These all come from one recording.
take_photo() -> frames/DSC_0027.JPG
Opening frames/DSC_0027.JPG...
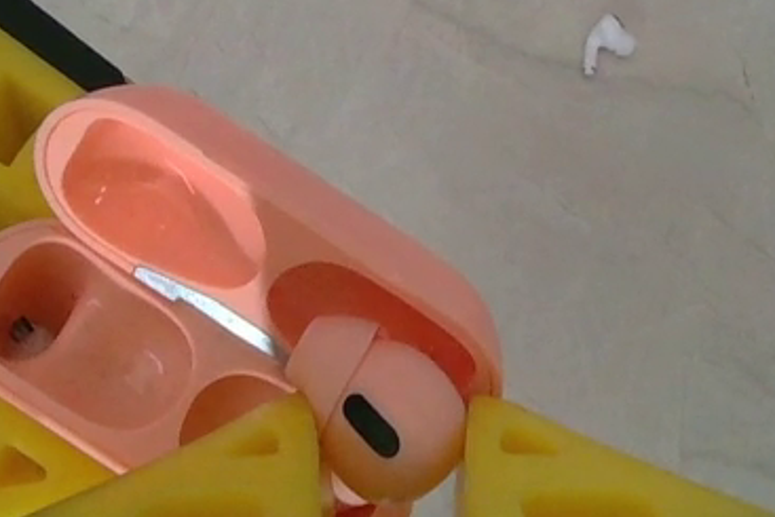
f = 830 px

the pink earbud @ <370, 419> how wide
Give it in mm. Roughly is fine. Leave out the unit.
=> 14
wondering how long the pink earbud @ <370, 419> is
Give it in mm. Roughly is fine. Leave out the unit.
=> 20
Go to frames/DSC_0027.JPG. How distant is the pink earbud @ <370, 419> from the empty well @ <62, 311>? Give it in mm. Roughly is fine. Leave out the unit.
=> 43
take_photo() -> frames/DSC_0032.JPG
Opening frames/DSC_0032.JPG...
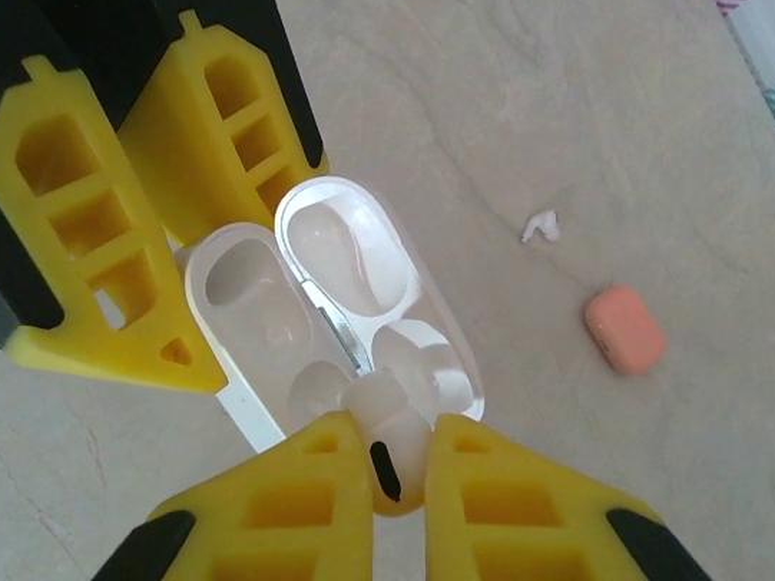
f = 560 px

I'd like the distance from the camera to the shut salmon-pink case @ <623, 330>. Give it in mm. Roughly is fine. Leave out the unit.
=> 390
